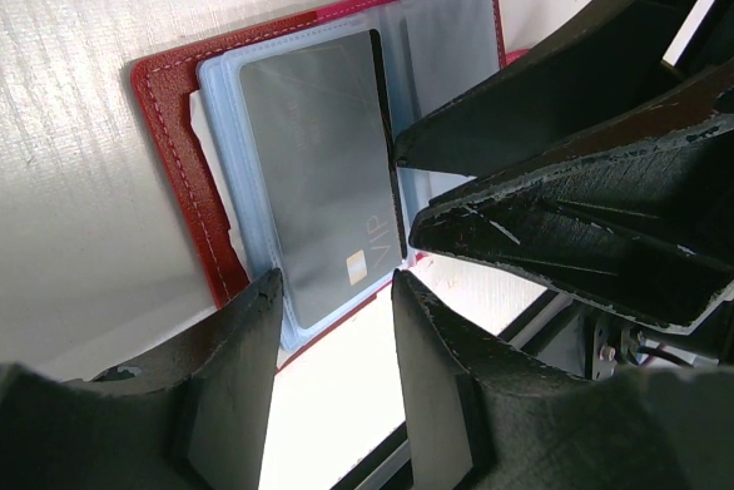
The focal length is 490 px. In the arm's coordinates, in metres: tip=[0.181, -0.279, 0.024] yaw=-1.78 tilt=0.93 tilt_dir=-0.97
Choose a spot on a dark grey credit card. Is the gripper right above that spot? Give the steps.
Dark grey credit card: at (316, 99)
Going straight down, the gripper lands at: (311, 270)
Gap right in the image ~ 0.004 m
Gap up in the image ~ 0.054 m
Image right, in the arm's axes = (cos(yaw), sin(yaw)) = (cos(-1.78), sin(-1.78)) = (-0.208, -0.978)
Image up, in the arm's axes = (-sin(yaw), cos(yaw)) = (0.978, -0.208)
Move = gap right * image right + gap up * image up = 0.004 * (-0.208, -0.978) + 0.054 * (0.978, -0.208) = (0.052, -0.015) m
New position = tip + move = (0.181, -0.279) + (0.052, -0.015) = (0.233, -0.294) m
Length of the move = sqrt(0.052**2 + (-0.015)**2) = 0.054 m
Lined up (within 0.02 m)? 0.054 >= 0.02, so no
